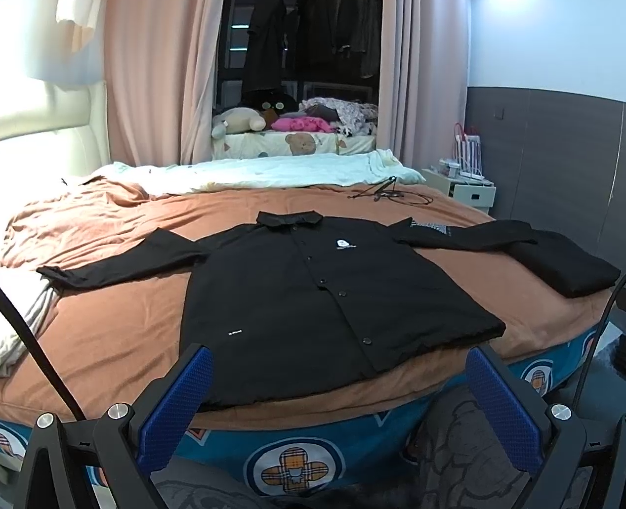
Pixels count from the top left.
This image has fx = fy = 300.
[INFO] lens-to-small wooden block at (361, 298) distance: Not in this picture
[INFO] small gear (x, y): No small gear in this image
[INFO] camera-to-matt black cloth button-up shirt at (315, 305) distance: 46.1 cm
